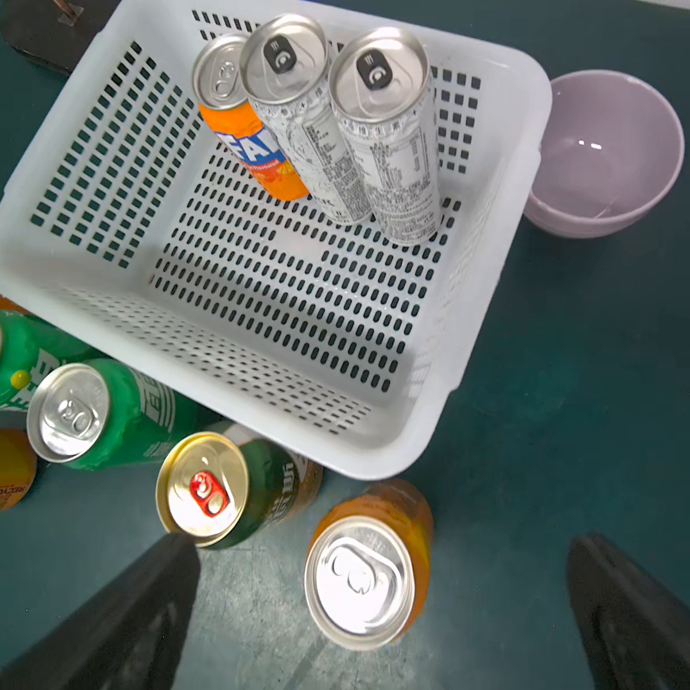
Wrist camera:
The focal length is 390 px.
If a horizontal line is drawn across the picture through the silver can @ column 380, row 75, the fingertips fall below it.
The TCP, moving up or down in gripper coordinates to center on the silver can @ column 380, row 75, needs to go 11.2 centimeters up.
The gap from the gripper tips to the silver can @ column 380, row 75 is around 21.3 centimeters.
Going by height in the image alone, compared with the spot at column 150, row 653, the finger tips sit higher.
